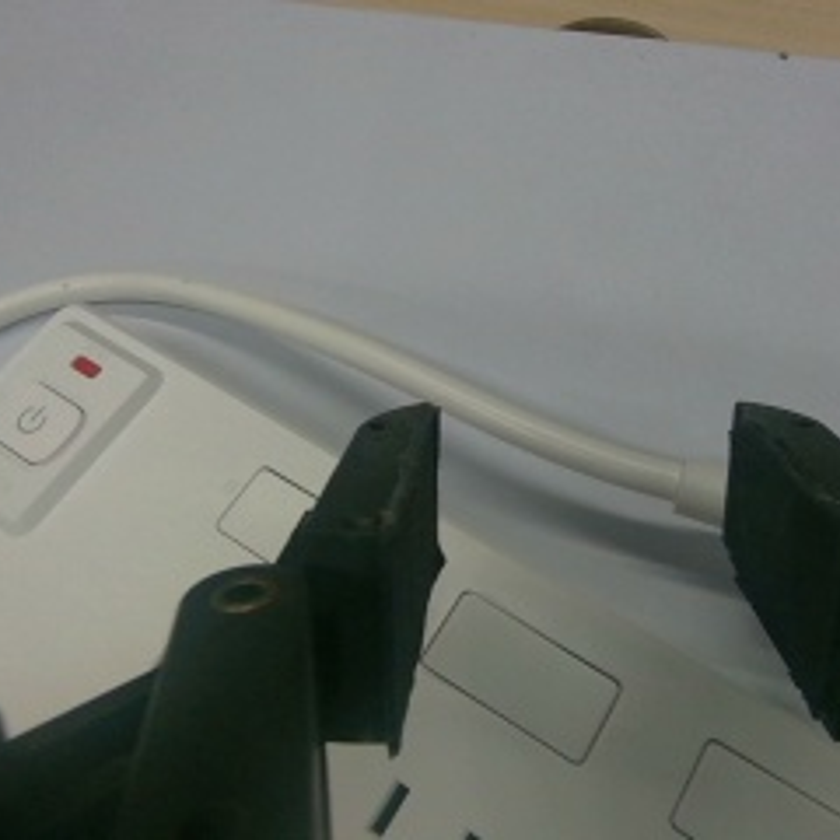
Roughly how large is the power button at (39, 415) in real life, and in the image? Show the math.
Real size ≈ 1.3 cm
Edge pixels: (15, 450), (55, 393)
Size in the image = √((55 − 15)² + (450 − 393)²) = 70 px
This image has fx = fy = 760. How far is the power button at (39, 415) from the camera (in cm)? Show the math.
Distance = focal length × real size ÷ size in the image = 760 × 1.3 ÷ 70 = 14.1 cm
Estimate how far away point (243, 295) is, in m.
0.17
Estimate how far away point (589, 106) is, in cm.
20.8
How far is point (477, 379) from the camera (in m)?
0.17
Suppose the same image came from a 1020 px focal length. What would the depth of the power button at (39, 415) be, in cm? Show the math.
Distance = focal length × real size ÷ size in the image = 1020 × 1.3 ÷ 70 = 18.9 cm
